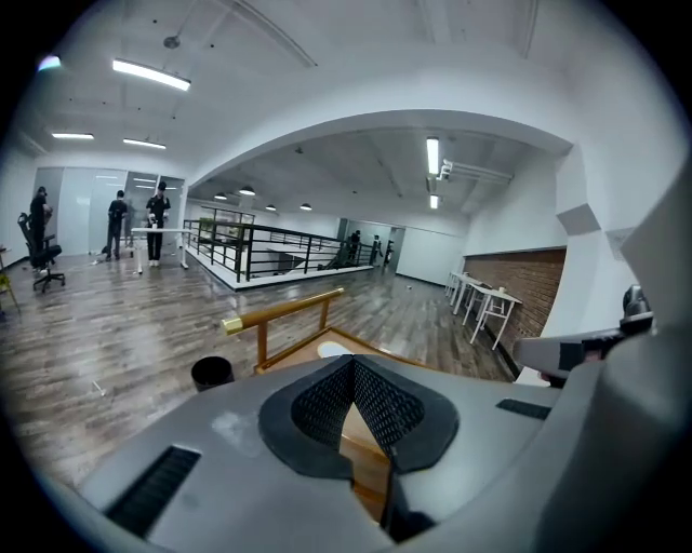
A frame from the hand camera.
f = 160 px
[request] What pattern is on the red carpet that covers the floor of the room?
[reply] The floor isn't red carpet; it's grey-brown wood-look planks.
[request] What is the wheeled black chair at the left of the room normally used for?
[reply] It is normally used for sitting, such as at a desk.
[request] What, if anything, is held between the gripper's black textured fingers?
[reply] The gripper doesn't appear to be holding anything.
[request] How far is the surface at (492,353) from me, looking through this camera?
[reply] 1.63 meters
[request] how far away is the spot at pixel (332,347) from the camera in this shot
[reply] 0.44 meters
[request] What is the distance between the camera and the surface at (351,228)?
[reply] 6.22 meters
